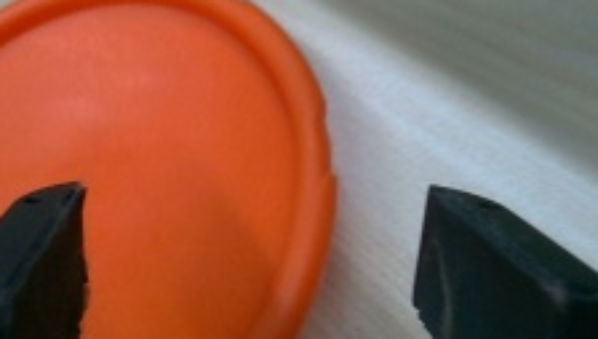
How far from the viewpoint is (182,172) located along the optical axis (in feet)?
0.492

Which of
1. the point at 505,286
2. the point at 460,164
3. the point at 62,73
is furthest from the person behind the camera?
the point at 62,73

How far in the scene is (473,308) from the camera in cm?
8.5

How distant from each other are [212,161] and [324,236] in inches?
1.50

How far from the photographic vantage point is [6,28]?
17.0cm

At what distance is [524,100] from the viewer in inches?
5.86

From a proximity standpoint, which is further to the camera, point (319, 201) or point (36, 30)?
point (36, 30)

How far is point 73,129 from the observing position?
162 mm

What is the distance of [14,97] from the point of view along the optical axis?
0.167 meters

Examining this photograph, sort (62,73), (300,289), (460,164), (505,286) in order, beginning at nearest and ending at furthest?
(505,286) → (300,289) → (460,164) → (62,73)

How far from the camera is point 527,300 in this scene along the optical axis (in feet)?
0.244

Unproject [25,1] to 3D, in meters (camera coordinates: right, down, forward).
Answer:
(-0.085, -0.053, 0.169)

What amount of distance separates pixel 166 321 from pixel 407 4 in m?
0.108

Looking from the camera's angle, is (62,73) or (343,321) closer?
(343,321)

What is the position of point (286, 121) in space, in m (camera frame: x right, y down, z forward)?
(-0.003, -0.012, 0.144)

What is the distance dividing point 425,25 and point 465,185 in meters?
0.048

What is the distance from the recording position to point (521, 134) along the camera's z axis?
0.476 ft

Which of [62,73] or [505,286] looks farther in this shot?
[62,73]

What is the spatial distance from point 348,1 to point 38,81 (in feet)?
0.313

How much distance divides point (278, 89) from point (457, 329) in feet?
0.251

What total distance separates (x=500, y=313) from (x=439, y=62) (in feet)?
0.302

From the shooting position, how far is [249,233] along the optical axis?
5.39 inches

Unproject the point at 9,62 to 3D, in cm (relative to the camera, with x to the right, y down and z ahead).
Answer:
(-9.1, -3.4, 17.0)
